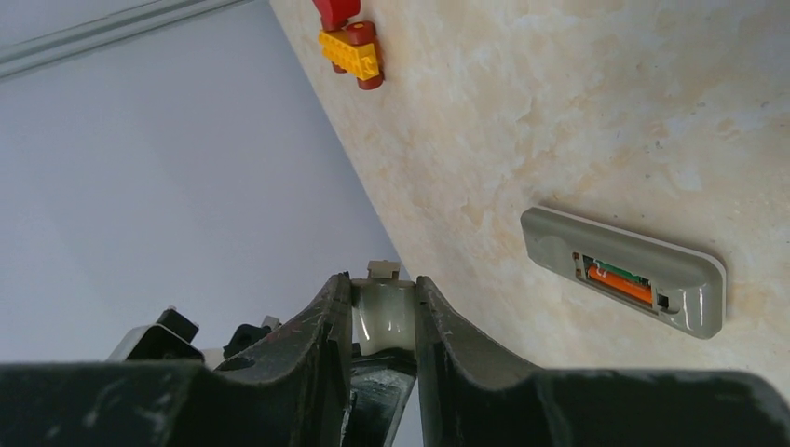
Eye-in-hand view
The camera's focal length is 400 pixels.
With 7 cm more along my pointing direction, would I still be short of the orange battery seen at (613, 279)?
no

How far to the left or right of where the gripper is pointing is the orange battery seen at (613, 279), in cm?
right by 13.6 cm

